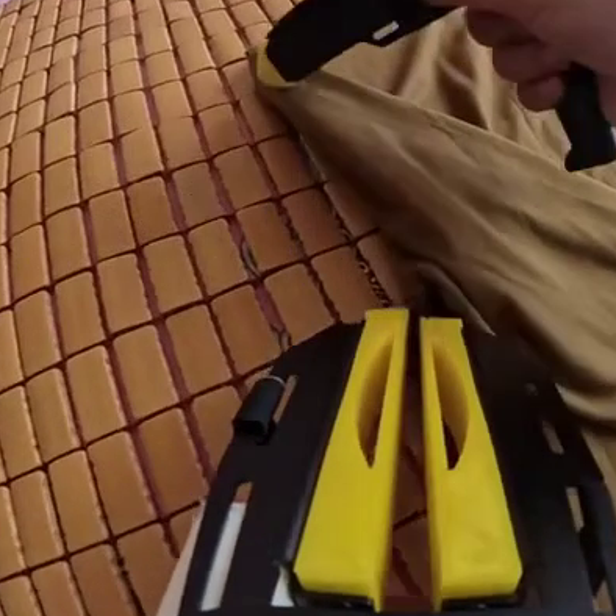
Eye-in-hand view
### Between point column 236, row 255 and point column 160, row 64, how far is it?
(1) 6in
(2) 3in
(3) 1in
1

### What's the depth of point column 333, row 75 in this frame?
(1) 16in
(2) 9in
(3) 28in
2

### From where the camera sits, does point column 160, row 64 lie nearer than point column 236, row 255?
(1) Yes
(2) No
2

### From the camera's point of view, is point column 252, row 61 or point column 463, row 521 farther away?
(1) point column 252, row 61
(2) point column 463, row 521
1

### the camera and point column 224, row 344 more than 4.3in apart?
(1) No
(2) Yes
2

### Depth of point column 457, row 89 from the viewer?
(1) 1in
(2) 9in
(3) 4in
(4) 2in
2

